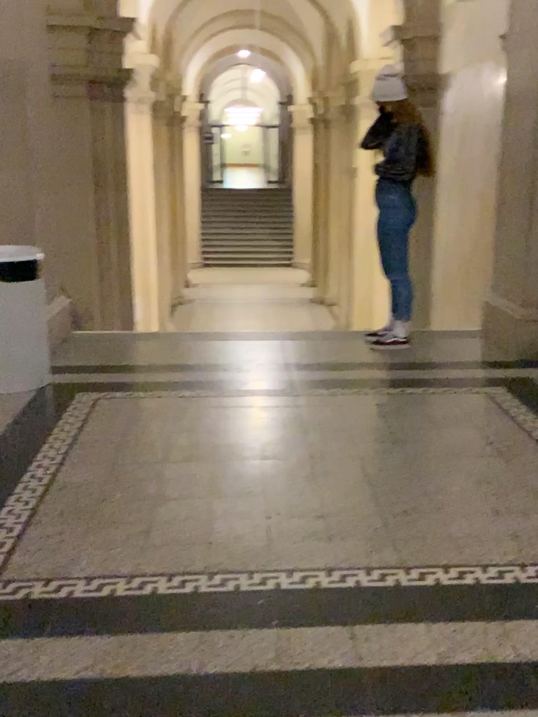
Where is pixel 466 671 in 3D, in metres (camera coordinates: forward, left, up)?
(2.20, -0.48, -0.76)

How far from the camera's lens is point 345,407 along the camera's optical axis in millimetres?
4479

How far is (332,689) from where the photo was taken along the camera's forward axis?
2.14 m

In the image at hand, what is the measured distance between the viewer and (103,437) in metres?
4.02

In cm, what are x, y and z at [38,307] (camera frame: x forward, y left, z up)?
(488, 121, 26)

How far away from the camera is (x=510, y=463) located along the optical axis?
366 cm

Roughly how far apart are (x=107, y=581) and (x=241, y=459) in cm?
112

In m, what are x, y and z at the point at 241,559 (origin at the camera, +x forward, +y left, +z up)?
(2.82, 0.08, -0.62)

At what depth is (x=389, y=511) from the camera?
125 inches

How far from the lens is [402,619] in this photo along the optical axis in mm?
2456

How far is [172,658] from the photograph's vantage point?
228 cm

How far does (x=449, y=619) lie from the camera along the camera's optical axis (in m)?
2.45

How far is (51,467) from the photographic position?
3.65 m
